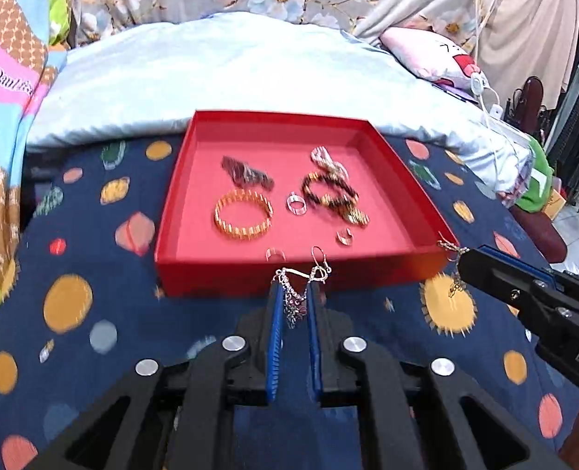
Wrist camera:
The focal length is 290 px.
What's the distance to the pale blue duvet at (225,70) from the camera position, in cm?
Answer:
48.6
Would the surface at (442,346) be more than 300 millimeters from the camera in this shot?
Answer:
No.
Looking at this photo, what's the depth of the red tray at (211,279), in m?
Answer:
0.190
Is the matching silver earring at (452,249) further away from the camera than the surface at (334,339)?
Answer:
Yes.
